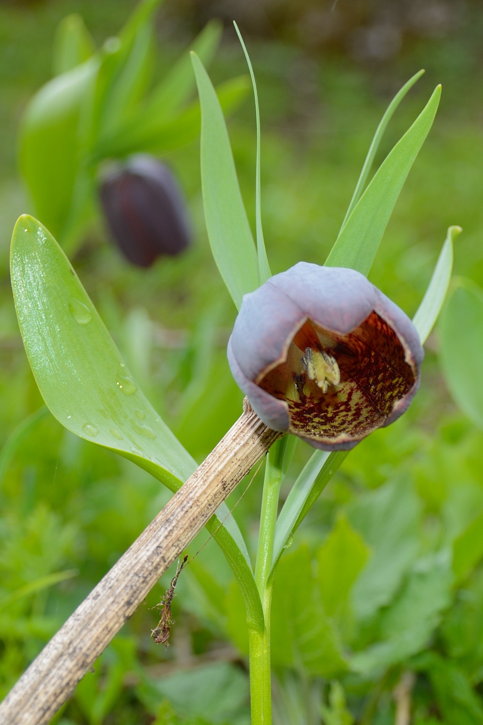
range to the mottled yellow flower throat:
0.145 m
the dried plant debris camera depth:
0.143 m
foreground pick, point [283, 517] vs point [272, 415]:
point [272, 415]
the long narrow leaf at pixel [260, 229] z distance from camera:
0.154 m
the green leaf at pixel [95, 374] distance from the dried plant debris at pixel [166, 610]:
0.037 m
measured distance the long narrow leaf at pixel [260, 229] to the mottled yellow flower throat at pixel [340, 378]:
0.027 m
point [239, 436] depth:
0.140 m
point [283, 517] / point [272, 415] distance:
0.027 m
